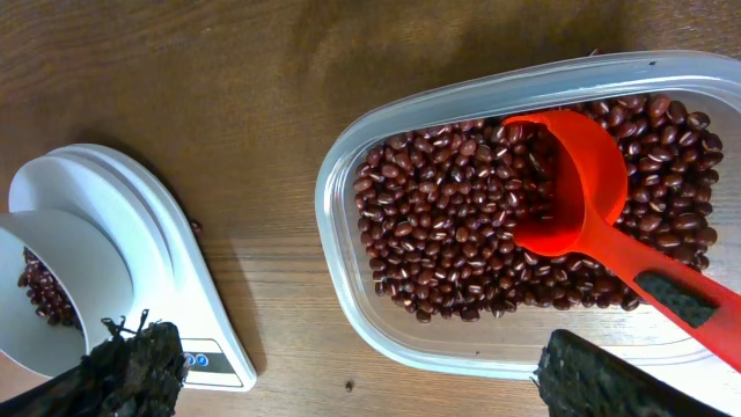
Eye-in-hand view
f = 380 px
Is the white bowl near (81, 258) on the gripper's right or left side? left
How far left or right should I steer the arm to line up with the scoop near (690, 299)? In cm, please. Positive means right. 8.3
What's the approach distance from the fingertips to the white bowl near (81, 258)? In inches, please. 4.7
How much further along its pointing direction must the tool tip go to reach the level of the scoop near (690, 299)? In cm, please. 0.6
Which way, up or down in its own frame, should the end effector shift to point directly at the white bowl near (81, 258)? down
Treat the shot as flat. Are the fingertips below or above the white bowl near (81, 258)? below
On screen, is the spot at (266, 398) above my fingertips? no
